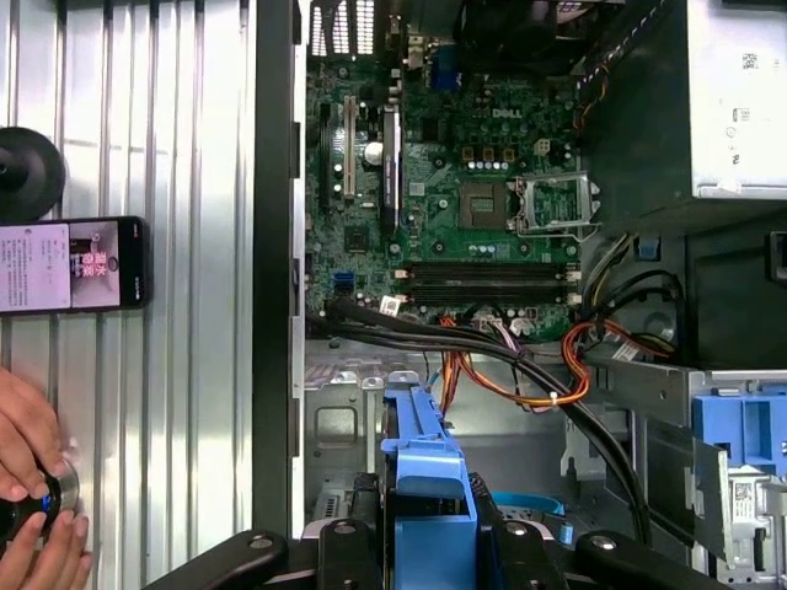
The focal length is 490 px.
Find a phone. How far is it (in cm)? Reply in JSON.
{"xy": [64, 264], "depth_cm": 40.7}
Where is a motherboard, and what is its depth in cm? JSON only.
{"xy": [449, 203], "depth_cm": 42.5}
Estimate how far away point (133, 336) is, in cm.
42.1
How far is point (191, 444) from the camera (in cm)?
42.2
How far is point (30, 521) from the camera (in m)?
0.379
